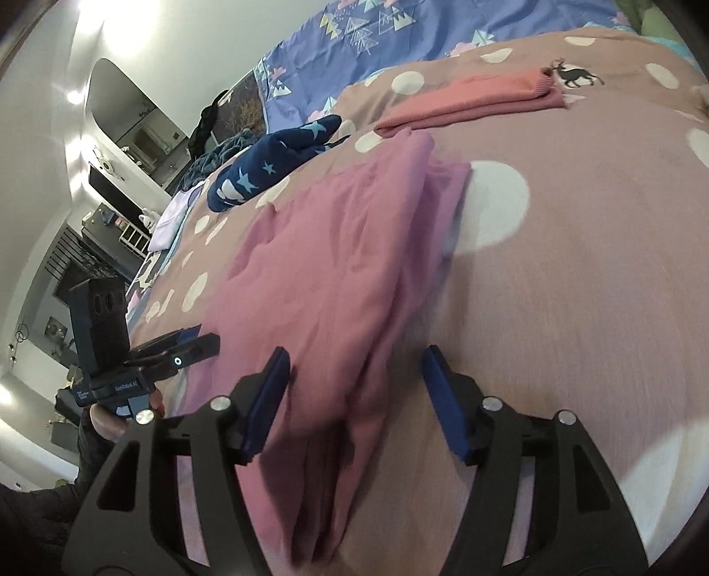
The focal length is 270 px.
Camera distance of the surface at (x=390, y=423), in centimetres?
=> 9.8 centimetres
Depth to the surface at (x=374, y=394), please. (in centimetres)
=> 10.1 centimetres
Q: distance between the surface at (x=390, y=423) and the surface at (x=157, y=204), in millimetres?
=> 3565 millimetres
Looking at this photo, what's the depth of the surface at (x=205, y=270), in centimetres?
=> 37.9 centimetres
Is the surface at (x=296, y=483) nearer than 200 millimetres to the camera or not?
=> Yep
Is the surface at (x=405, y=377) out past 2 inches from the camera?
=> Yep
